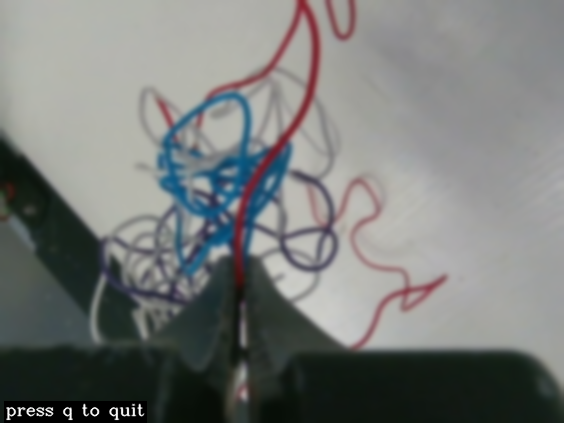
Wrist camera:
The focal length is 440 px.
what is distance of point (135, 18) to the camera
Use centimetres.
34.7 cm
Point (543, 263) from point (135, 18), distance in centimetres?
34.3 cm
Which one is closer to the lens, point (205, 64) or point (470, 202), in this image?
Point (470, 202)
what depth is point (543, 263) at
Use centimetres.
27.4 cm
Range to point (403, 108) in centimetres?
27.7 cm
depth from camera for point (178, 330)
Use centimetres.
8.3 cm
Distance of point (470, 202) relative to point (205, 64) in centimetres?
21.3 cm
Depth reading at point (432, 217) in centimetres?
29.4 cm
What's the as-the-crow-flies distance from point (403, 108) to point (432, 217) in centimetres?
7.4 cm
